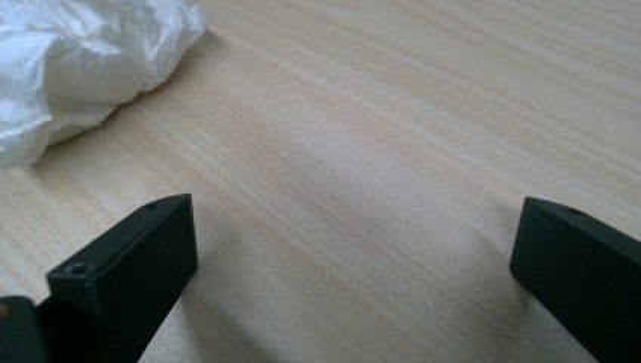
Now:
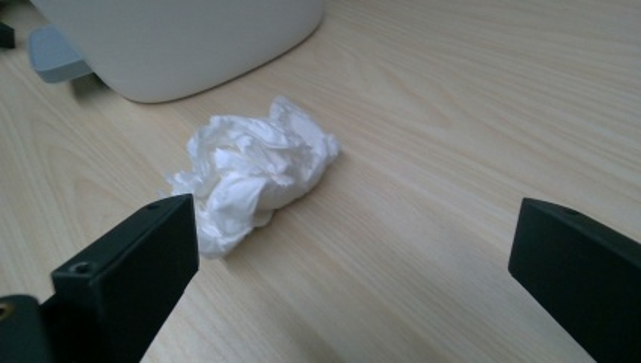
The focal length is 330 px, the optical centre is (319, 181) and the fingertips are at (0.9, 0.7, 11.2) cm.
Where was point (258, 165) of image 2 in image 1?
[48, 17]
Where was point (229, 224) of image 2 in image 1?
[5, 109]
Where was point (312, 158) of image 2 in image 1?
[158, 28]
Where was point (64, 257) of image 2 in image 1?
out of view
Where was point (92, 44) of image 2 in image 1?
out of view
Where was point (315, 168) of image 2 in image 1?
[163, 44]
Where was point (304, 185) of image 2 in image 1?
[149, 67]
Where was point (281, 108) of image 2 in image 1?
out of view
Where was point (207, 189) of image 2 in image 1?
out of view
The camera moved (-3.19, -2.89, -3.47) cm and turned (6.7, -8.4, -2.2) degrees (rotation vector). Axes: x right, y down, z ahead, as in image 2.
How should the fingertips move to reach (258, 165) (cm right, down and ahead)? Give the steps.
Match in image 1: (48, 17)
Lens distortion: small
With the camera's turn undone = (48, 17) rotated by (-6.7, 8.4, 2.2) degrees = (136, 68)
Parallax in x = 136 - 258 = -122 px
Pixels from centre = 136 - 319 = -183 px
Depth = (focal length * move right - pixels from centre * move ahead) / parallax = (330 * (-3.19) - (-183) * (-3.47)) / (-122) = (-1052.7 - 635.01) / (-122) = -1687.71 / (-122) = 13.8 cm
Right of the camera = (x - centre x) * depth / focal length = (258 - 319) * 13.8 / 330 = -2.6 cm
Down from the camera = (y - centre y) * depth / focal length = (165 - 181) * 13.8 / 330 = -0.7 cm
From the fingertips = (right, down, depth) - fingertips = (-2.6, -0.7, 13.8) - (0.9, 0.7, 11.2) = (-3.5, -1.4, 2.6) cm
Between the fingers? no
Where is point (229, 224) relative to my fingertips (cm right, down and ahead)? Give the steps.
Match in image 1: (5, 109)
Lens distortion: small
With the camera's turn undone = (5, 109) rotated by (-6.7, 8.4, 2.2) degrees = (93, 145)
Parallax in x = 93 - 229 = -136 px
Pixels from centre = 93 - 319 = -226 px
Depth = (focal length * move right - pixels from centre * move ahead) / parallax = (330 * (-3.19) - (-226) * (-3.47)) / (-136) = (-1052.7 - 784.22) / (-136) = -1836.92 / (-136) = 13.5 cm
Right of the camera = (x - centre x) * depth / focal length = (229 - 319) * 13.5 / 330 = -3.7 cm
Down from the camera = (y - centre y) * depth / focal length = (224 - 181) * 13.5 / 330 = 1.8 cm
From the fingertips = (right, down, depth) - fingertips = (-3.7, 1.8, 13.5) - (0.9, 0.7, 11.2) = (-4.6, 1.1, 2.3) cm
Between the fingers? no
